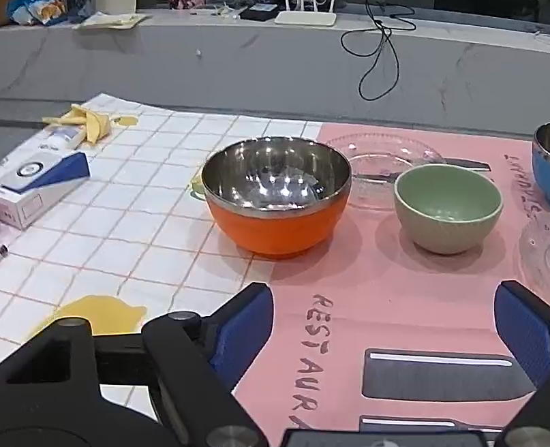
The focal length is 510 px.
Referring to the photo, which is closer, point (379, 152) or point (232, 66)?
point (379, 152)

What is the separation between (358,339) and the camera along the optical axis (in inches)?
14.49

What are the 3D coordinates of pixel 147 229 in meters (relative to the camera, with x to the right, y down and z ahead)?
(-0.126, 0.008, 0.493)

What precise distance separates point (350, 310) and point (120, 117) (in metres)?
0.490

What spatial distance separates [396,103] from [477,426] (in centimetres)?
144.7

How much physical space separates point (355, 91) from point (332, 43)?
0.585 feet

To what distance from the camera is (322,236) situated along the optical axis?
1.419 feet

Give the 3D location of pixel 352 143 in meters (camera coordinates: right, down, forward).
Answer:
(0.097, -0.100, 0.628)

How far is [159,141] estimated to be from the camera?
0.654 meters

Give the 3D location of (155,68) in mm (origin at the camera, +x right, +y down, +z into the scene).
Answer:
(-445, -539, 1743)

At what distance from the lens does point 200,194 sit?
54.4 centimetres

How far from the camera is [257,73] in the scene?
1667 mm

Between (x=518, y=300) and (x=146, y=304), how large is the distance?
338 millimetres

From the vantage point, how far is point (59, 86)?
188.1 cm

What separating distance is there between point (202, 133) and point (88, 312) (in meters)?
0.334

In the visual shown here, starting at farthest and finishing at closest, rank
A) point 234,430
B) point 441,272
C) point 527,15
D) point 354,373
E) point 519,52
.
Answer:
point 527,15 > point 519,52 > point 441,272 > point 354,373 > point 234,430

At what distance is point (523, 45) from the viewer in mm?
1445

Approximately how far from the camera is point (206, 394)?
0.257ft

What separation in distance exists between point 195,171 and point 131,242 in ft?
0.462

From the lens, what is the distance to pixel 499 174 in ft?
1.820

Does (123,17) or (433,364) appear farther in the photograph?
(123,17)

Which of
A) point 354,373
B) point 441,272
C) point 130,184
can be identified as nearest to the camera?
point 354,373
